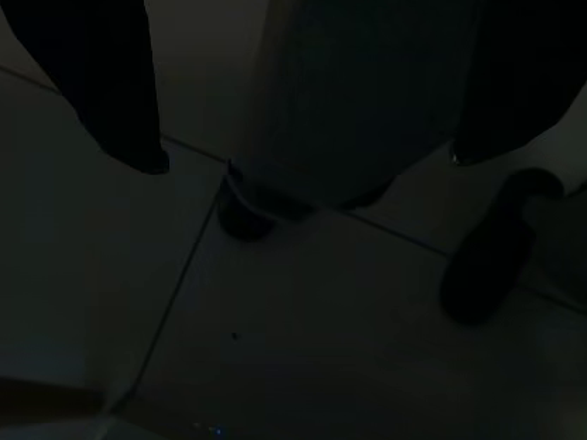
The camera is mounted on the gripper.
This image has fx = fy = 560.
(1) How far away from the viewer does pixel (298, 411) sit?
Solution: Roughly 19.7 inches from the viewpoint.
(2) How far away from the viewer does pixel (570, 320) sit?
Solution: Roughly 21.2 inches from the viewpoint.
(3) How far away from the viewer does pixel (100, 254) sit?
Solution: Roughly 20.1 inches from the viewpoint.
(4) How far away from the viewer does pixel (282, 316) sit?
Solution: Roughly 20.2 inches from the viewpoint.
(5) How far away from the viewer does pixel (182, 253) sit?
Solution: Roughly 20.3 inches from the viewpoint.
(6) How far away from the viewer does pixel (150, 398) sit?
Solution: Roughly 19.4 inches from the viewpoint.
